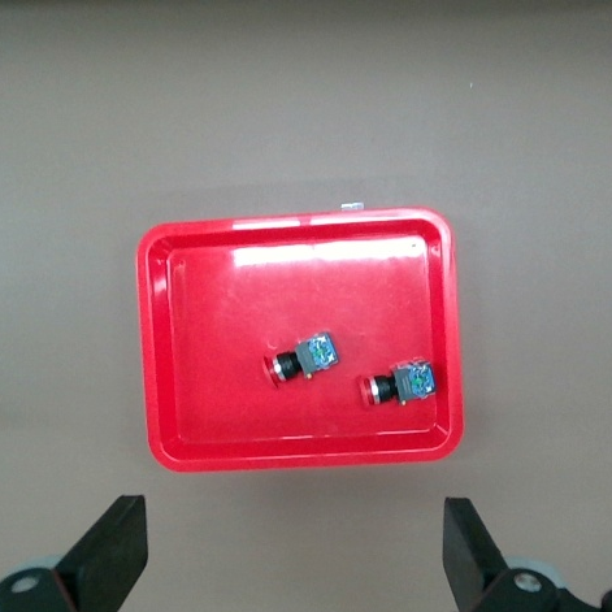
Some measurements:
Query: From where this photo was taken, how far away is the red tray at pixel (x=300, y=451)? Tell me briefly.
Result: Around 0.537 metres.
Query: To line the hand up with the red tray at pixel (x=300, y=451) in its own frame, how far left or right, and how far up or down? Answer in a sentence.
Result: It's 0.020 metres left and 0.113 metres down.
